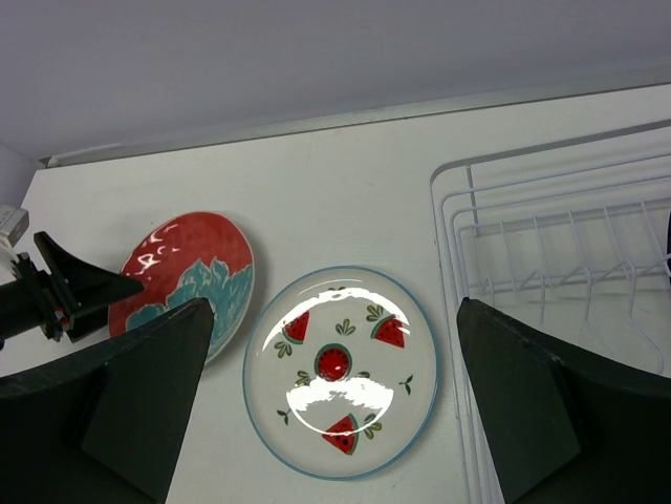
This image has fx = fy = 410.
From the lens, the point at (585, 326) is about 14.1 inches away.
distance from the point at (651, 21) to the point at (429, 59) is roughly 8.5 inches
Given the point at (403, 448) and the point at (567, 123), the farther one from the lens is the point at (567, 123).
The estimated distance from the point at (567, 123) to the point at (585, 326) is 8.7 inches.
